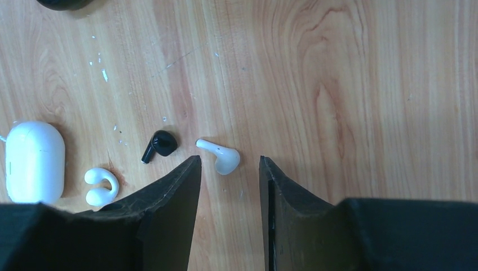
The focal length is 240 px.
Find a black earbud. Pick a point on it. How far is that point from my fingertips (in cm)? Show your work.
Where the fingertips would meet: at (226, 163), depth ≈ 14.9 cm
Black earbud: at (163, 143), depth ≈ 16.2 cm
Ahead = object depth − fingertip depth = 16.2 − 14.9 = 1.3 cm
Right of the fingertips ≈ -4.3 cm
Down from the fingertips ≈ -1.2 cm
Total distance = √(ahead² + right² + down²) = √(1.3² + (-4.3)² + (-1.2)²) = 4.6 cm
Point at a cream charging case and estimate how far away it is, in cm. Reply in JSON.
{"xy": [35, 143], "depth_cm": 16.6}
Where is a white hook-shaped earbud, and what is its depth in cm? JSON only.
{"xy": [228, 160], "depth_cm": 15.3}
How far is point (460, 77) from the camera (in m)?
0.13
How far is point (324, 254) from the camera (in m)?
0.04
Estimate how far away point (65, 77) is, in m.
0.18
